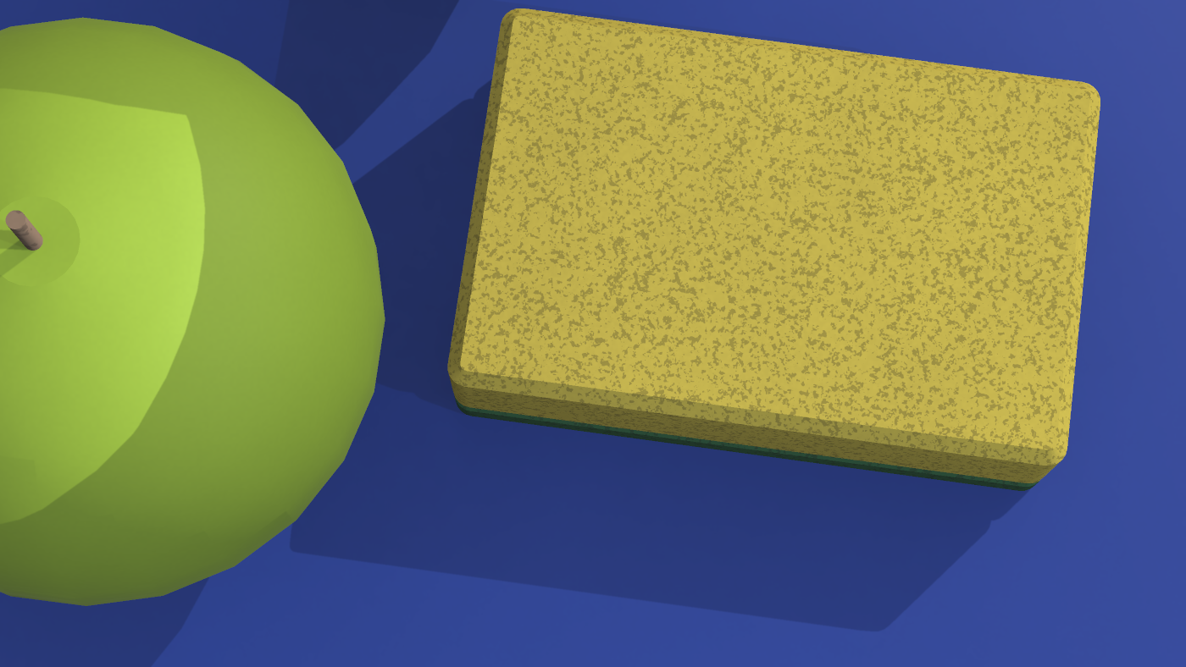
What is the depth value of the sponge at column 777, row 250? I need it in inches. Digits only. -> 14.6
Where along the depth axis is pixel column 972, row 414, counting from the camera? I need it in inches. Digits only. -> 14.4
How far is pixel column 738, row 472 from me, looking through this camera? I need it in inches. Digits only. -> 15.4
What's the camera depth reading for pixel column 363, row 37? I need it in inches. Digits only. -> 16.0
